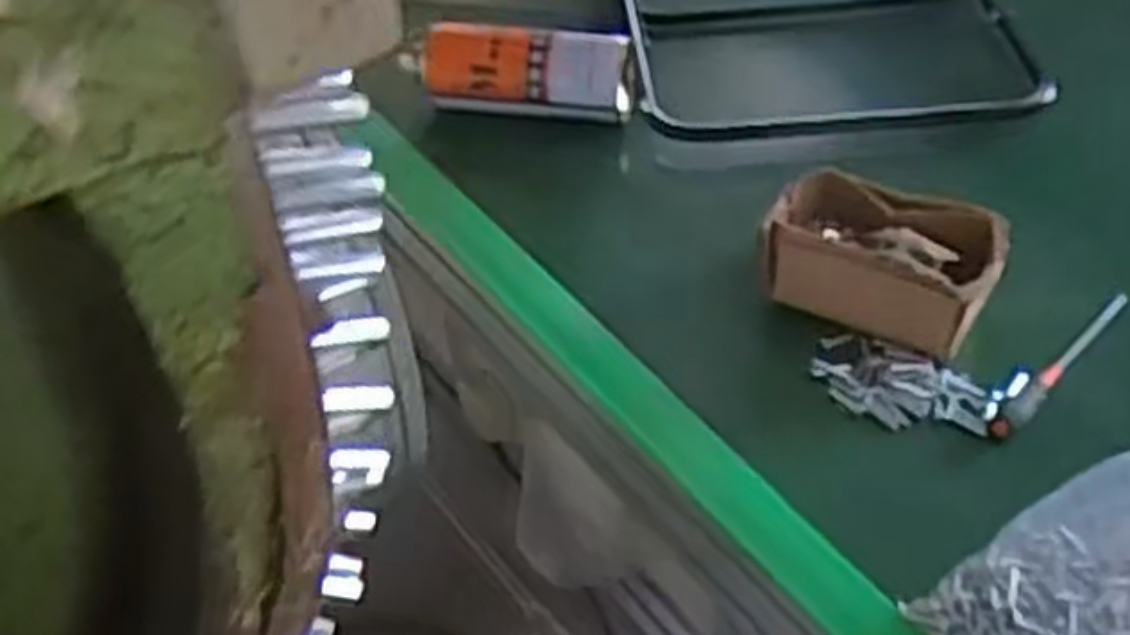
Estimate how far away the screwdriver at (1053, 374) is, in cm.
86.8
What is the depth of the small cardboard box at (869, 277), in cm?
88.4
